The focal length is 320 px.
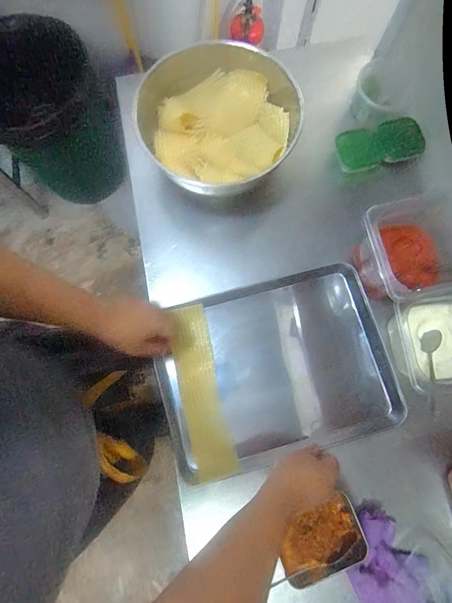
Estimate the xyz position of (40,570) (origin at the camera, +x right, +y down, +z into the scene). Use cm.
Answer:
(-14.7, 21.4, 25.6)

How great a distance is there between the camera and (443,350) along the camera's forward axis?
54.5 centimetres

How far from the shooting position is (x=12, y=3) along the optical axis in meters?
1.04

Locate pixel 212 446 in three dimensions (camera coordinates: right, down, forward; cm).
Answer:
(-2.3, 25.4, 56.4)

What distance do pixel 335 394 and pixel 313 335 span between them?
0.11 metres

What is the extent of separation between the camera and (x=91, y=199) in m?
1.47

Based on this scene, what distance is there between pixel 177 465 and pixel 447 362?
48.8 centimetres

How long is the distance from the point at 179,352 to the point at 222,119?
469 mm

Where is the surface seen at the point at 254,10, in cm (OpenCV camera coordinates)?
(10.4, -105.3, 116.5)

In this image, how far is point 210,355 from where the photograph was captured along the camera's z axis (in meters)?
0.61

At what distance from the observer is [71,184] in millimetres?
1421

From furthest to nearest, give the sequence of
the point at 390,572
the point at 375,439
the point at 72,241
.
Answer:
the point at 72,241 → the point at 375,439 → the point at 390,572

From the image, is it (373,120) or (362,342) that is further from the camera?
(373,120)

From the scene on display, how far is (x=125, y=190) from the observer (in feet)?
4.79

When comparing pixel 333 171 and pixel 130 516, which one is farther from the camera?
pixel 130 516

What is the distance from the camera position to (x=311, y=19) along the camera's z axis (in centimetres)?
127.7

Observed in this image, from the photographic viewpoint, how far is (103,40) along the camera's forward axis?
4.215ft

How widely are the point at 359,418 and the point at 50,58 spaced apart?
4.800ft

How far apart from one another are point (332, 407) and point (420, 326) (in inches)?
8.23

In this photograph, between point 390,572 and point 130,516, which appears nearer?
point 390,572

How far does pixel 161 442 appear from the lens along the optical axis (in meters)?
1.29

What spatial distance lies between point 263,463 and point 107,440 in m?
0.26

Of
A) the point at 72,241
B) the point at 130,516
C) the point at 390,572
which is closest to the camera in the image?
the point at 390,572
